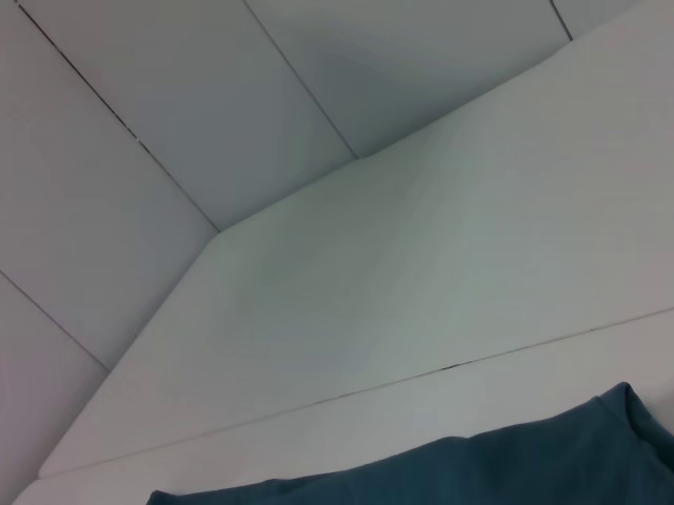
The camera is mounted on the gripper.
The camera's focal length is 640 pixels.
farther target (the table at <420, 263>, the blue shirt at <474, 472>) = table
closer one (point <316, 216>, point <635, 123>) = point <635, 123>
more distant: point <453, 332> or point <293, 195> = point <293, 195>
